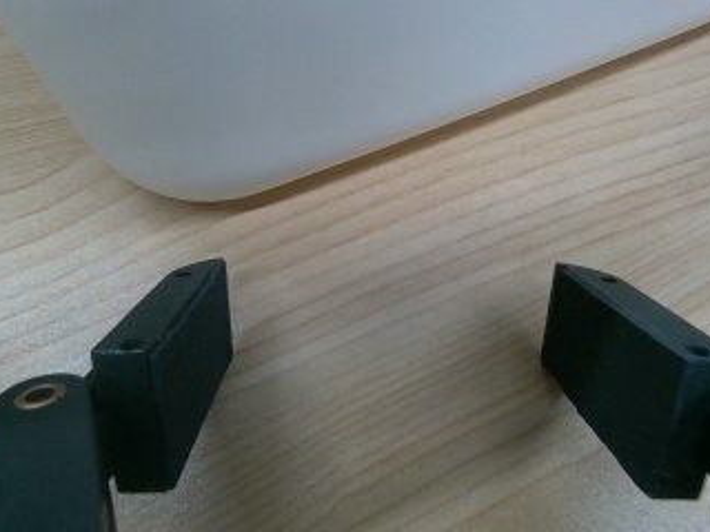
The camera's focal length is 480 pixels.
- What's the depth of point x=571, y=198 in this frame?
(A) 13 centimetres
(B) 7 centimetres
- A
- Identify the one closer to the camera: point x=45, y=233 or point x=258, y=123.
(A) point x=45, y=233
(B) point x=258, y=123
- B
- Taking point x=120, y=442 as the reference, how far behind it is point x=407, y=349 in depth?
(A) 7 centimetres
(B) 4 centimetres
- B
